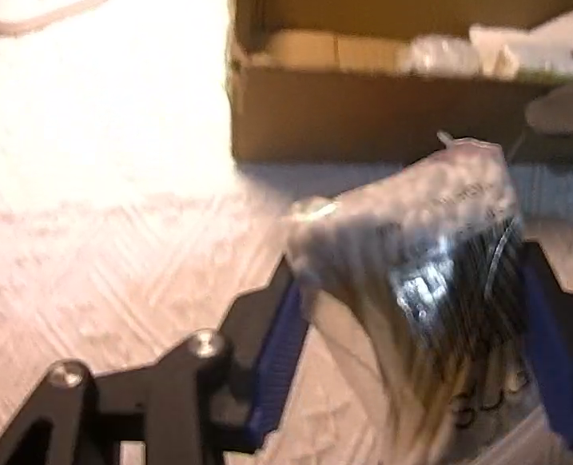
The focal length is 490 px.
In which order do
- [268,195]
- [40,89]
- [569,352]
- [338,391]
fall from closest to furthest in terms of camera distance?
1. [569,352]
2. [338,391]
3. [268,195]
4. [40,89]

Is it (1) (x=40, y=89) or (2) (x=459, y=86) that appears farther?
(1) (x=40, y=89)

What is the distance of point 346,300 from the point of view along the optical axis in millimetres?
103

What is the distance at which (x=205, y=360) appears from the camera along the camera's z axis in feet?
0.27

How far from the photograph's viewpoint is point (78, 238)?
20.7 cm

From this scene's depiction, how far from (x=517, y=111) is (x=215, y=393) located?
0.19 metres

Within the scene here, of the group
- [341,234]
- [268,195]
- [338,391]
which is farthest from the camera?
[268,195]

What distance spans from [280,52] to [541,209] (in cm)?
17.9

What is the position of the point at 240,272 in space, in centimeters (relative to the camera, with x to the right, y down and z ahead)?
(-1.9, 1.7, 20.6)

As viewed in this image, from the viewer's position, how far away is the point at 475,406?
0.328 ft

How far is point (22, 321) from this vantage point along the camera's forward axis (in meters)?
0.18

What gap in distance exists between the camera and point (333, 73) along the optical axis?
0.600 ft

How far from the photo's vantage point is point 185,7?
32.0cm

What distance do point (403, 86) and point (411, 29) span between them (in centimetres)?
13.6

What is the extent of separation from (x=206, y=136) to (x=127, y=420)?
0.19 meters

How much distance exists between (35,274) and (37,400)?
13.6cm

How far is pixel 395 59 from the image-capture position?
0.29m

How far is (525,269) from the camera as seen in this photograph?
0.10 metres

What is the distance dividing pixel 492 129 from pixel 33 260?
22.5 centimetres

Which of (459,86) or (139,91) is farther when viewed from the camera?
(139,91)

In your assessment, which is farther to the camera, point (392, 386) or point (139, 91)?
point (139, 91)

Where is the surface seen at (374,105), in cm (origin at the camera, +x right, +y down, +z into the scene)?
(3.7, -5.4, 20.1)

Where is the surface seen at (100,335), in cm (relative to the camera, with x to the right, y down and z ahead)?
(-7.5, 4.3, 18.3)
